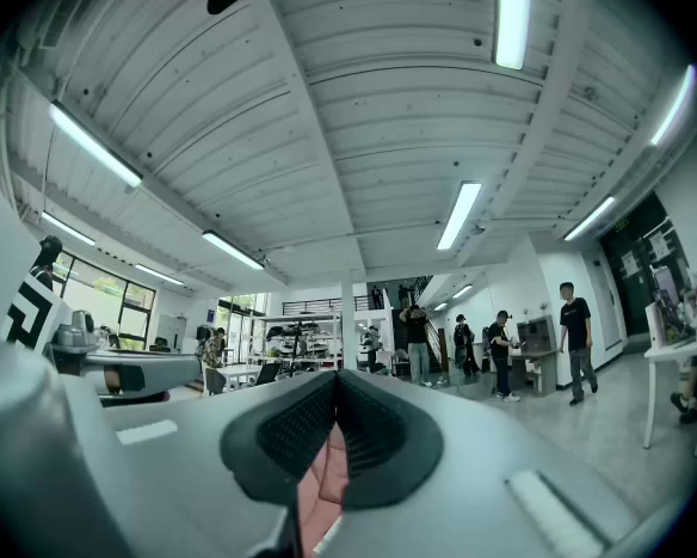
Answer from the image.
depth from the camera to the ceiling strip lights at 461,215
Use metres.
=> Roughly 1.675 m.
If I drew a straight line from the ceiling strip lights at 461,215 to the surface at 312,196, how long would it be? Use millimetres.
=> Just about 1616 mm.
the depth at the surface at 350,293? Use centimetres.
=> It's roughly 359.1 cm from the lens.
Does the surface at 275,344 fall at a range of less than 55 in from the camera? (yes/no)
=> no
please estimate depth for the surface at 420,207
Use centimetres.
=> It's about 211.3 cm away.
